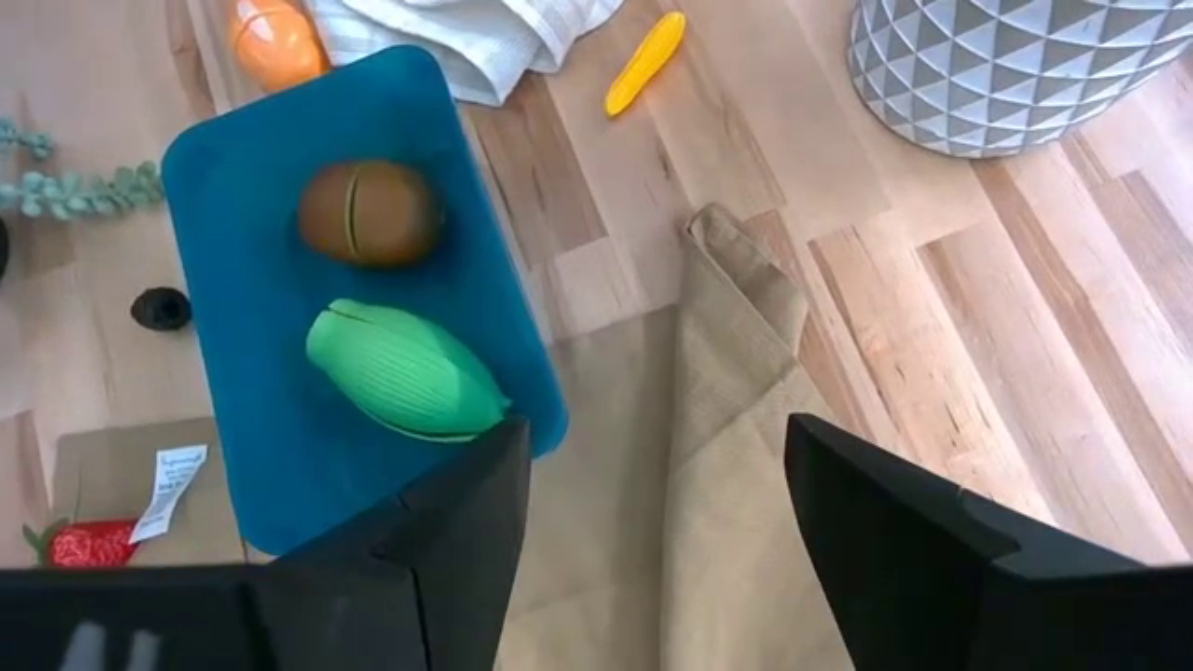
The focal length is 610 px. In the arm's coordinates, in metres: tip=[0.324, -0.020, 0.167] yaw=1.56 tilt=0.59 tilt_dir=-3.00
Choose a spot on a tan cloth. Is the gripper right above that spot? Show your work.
Tan cloth: pixel (668, 584)
Spot straight below the gripper: (670, 460)
Offset right in the image ≈ -0.002 m
Offset up in the image ≈ -0.052 m
Image right, in the arm's axes = (cos(yaw), sin(yaw)) = (cos(1.56), sin(1.56)) = (0.011, 1.000)
Image up, in the arm's axes = (-sin(yaw), cos(yaw)) = (-1.000, 0.011)
Move = offset right × image right + offset up × image up = -0.002 × (0.011, 1.000) + (-0.052) × (-1.000, 0.011) = (0.052, -0.003) m
Target = tip + move = (0.324, -0.020) + (0.052, -0.003) = (0.376, -0.023) m
Length of the move = √(0.052² + (-0.003)²) = 0.052 m
Lined up (within 0.02 m)? 0.052 ≥ 0.02, so no
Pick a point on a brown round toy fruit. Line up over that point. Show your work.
Brown round toy fruit: pixel (370, 215)
Spot straight below the gripper: (670, 460)
Offset right in the image ≈ -0.126 m
Offset up in the image ≈ 0.103 m
Image right, in the arm's axes = (cos(yaw), sin(yaw)) = (cos(1.56), sin(1.56)) = (0.011, 1.000)
Image up, in the arm's axes = (-sin(yaw), cos(yaw)) = (-1.000, 0.011)
Move = offset right × image right + offset up × image up = -0.126 × (0.011, 1.000) + 0.103 × (-1.000, 0.011) = (-0.104, -0.125) m
Target = tip + move = (0.324, -0.020) + (-0.104, -0.125) = (0.220, -0.145) m
Length of the move = √((-0.104)² + (-0.125)²) = 0.163 m
Lined up before the move (within 0.02 m)? 0.163 ≥ 0.02, so no
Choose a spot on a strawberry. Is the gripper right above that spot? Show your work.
Strawberry: pixel (84, 543)
Spot straight below the gripper: (670, 460)
Offset right in the image ≈ -0.261 m
Offset up in the image ≈ -0.037 m
Image right, in the arm's axes = (cos(yaw), sin(yaw)) = (cos(1.56), sin(1.56)) = (0.011, 1.000)
Image up, in the arm's axes = (-sin(yaw), cos(yaw)) = (-1.000, 0.011)
Move = offset right × image right + offset up × image up = -0.261 × (0.011, 1.000) + (-0.037) × (-1.000, 0.011) = (0.034, -0.261) m
Target = tip + move = (0.324, -0.020) + (0.034, -0.261) = (0.358, -0.281) m
Length of the move = √(0.034² + (-0.261)²) = 0.263 m
Lined up (within 0.02 m)? 0.263 ≥ 0.02, so no
